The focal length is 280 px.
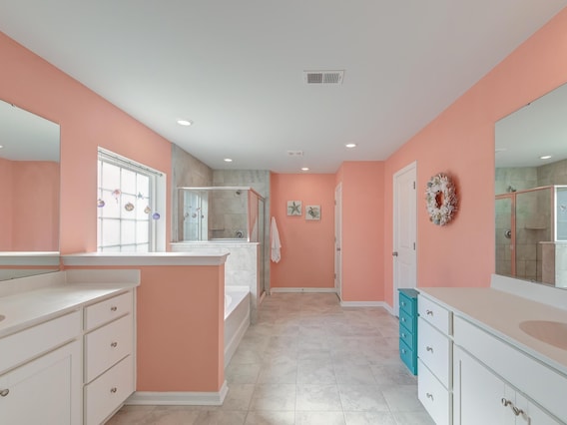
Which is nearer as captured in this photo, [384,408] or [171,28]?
[171,28]

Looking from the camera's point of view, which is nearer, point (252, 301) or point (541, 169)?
point (541, 169)

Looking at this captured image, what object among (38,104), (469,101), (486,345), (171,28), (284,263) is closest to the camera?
(486,345)

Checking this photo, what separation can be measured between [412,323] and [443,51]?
2051 mm

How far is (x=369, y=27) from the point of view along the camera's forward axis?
4.88ft

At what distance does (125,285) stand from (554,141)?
2754mm

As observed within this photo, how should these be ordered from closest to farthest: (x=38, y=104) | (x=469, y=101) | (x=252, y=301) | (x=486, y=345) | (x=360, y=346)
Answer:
(x=486, y=345) < (x=38, y=104) < (x=469, y=101) < (x=360, y=346) < (x=252, y=301)

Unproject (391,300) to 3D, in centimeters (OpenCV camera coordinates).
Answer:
(159, 130, 407)

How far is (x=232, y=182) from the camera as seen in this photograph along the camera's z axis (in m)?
5.32

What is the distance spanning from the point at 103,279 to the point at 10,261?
0.51 m

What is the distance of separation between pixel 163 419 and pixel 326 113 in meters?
2.70

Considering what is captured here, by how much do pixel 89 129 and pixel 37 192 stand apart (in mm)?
665

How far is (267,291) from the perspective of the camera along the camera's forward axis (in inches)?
204

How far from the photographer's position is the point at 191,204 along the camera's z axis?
419 centimetres

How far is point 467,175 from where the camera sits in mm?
2183

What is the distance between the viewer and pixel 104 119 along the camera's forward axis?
2.36m

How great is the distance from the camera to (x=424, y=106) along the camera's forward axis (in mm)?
2456

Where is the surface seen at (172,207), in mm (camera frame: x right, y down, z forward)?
(-1423, -70, 3596)

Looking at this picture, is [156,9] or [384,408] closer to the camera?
[156,9]

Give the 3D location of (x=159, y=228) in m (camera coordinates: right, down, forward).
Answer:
(-1.53, 0.20, 3.45)

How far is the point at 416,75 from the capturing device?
1.94 metres

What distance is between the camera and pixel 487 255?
1.93 metres

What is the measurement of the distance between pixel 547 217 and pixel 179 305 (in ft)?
7.65
